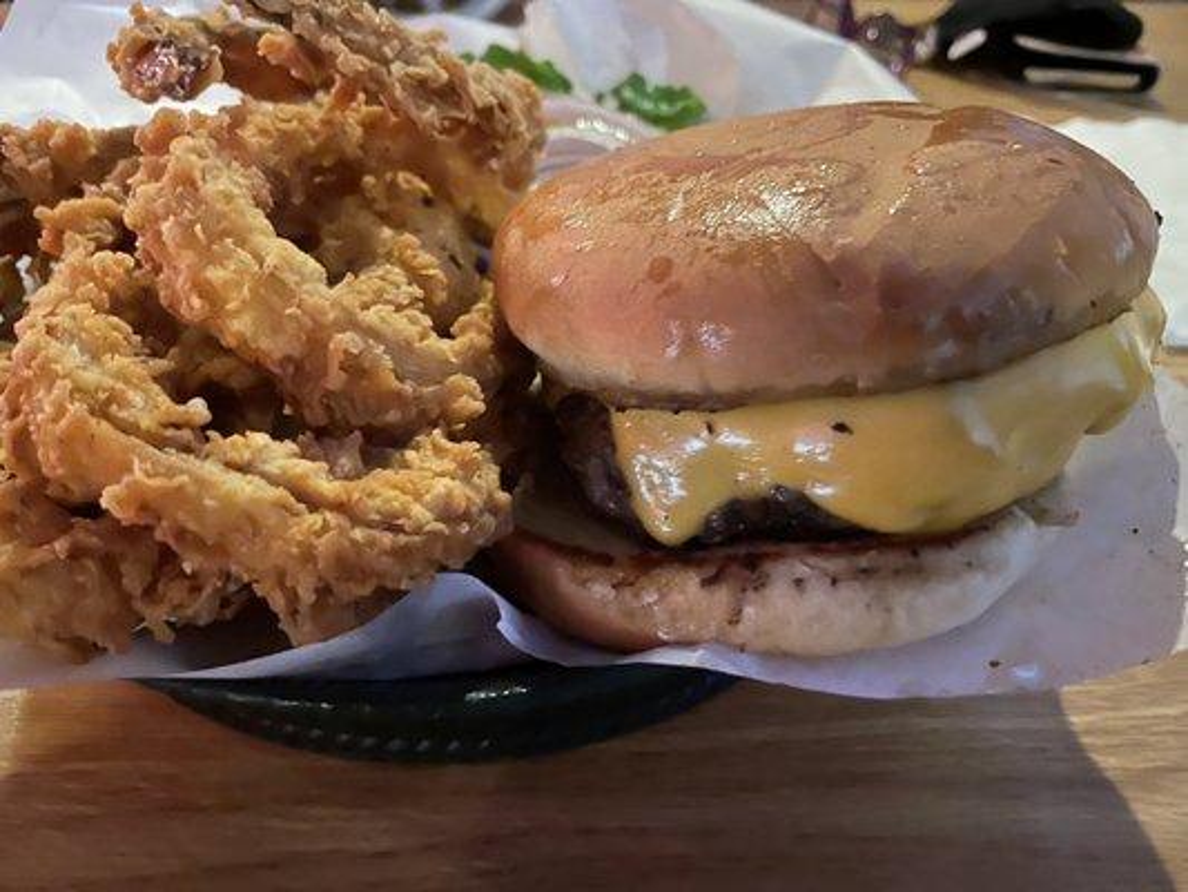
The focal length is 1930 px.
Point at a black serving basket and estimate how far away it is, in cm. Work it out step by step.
Pixel: (451, 708)
Endpoints: (148, 685), (727, 685)
Span in the image = 727 - 148 = 579 px
Actual span: about 9.9 cm
Depth = focal length * actual span / span in the image = 1930 * 9.9 / 579 = 33.0 cm
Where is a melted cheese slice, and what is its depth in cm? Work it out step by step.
Pixel: (892, 440)
Endpoints: (634, 489), (1146, 386)
Span in the image = sqrt((1146 - 634)^2 + (489 - 386)^2) = 522 px
Actual span: about 8.8 cm
Depth = focal length * actual span / span in the image = 1930 * 8.8 / 522 = 32.5 cm
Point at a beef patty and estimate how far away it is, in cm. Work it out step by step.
Pixel: (718, 525)
Endpoints: (560, 442), (861, 534)
Span in the image = sqrt((861 - 560)^2 + (534 - 442)^2) = 315 px
Actual span: about 5.7 cm
Depth = focal length * actual span / span in the image = 1930 * 5.7 / 315 = 34.9 cm
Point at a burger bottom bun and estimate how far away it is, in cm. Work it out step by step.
Pixel: (770, 592)
Endpoints: (511, 596), (1033, 560)
Span in the image = sqrt((1033 - 511)^2 + (596 - 560)^2) = 523 px
Actual span: about 9.0 cm
Depth = focal length * actual span / span in the image = 1930 * 9.0 / 523 = 33.2 cm
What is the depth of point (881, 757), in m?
0.355
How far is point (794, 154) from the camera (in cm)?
34.2
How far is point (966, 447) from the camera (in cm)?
31.9
